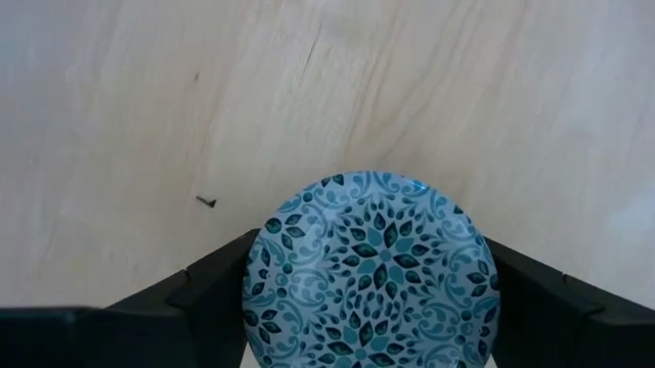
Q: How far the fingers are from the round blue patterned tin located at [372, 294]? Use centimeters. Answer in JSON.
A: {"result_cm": 3.2}
